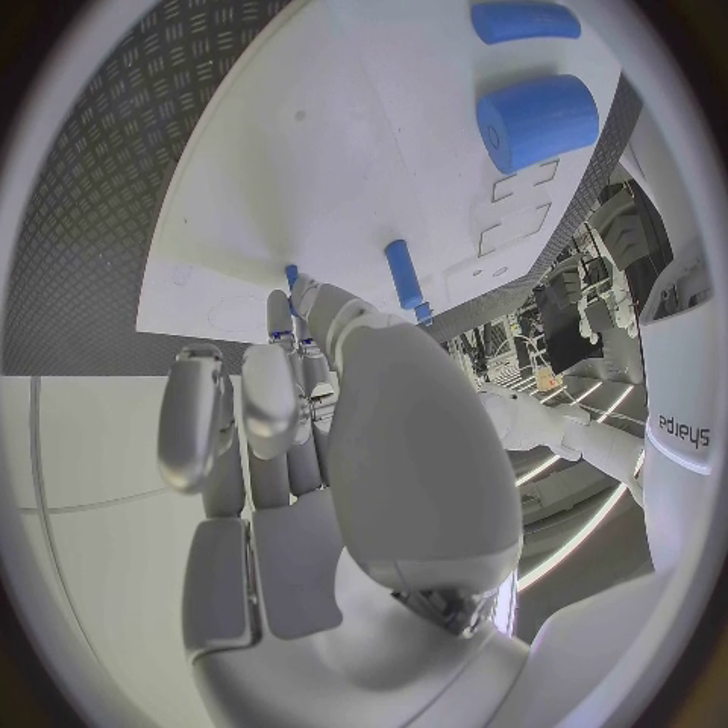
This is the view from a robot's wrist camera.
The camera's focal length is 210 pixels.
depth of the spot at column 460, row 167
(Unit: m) It's 0.089 m away.
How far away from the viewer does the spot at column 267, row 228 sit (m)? Roughly 0.102 m.
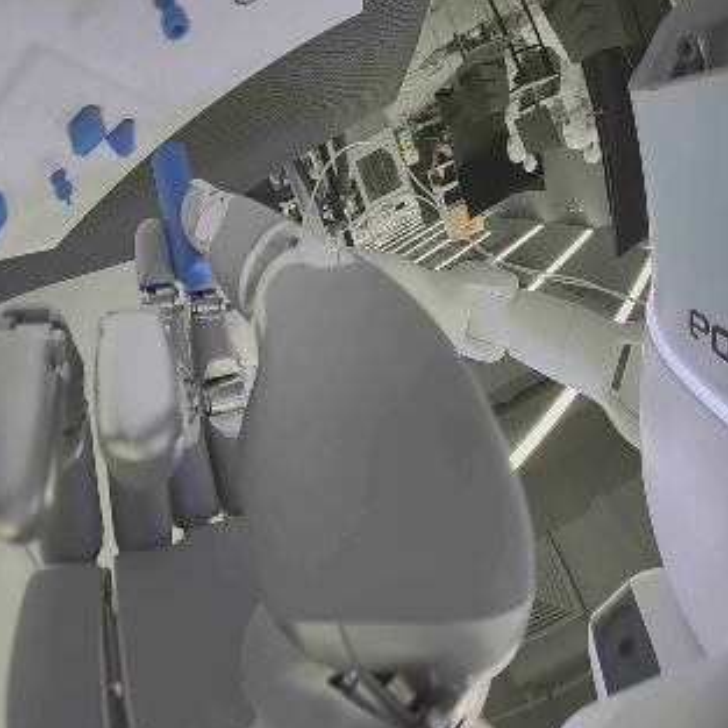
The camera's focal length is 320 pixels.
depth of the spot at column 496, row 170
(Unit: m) It's 2.526 m away.
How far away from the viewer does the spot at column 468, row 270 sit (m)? Roughly 0.453 m.
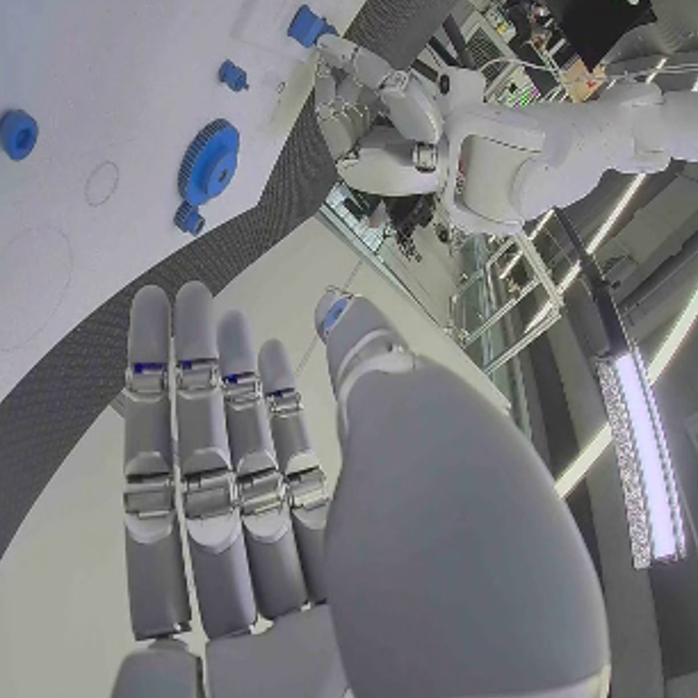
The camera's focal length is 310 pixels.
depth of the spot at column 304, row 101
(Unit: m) It's 0.312 m away.
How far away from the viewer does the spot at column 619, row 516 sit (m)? Roughly 1.210 m.
